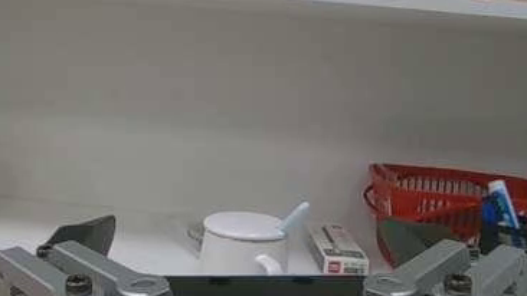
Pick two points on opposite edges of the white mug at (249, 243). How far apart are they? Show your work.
True size: about 8.0 cm
Endpoints: (202, 243), (287, 243)
Size in the image = 287 - 202 = 85 px
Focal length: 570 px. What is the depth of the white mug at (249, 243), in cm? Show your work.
Depth = focal length * true size / size in the image = 570 * 8.0 / 85 = 53.6 cm
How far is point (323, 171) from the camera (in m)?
0.860
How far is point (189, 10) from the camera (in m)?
0.850
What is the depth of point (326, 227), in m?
0.807
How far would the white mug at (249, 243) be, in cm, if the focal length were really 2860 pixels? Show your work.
Depth = focal length * true size / size in the image = 2860 * 8.0 / 85 = 269.2 cm
